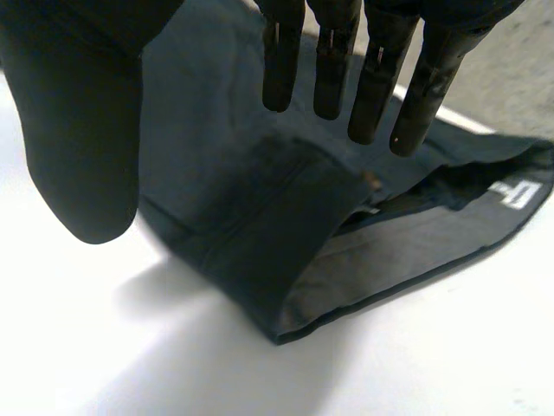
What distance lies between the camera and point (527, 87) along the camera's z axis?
1.811ft

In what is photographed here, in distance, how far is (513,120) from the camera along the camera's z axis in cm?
57.6

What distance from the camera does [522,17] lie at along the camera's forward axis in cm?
53.0

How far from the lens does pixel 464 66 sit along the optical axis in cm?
59.7

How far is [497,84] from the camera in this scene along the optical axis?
576 millimetres
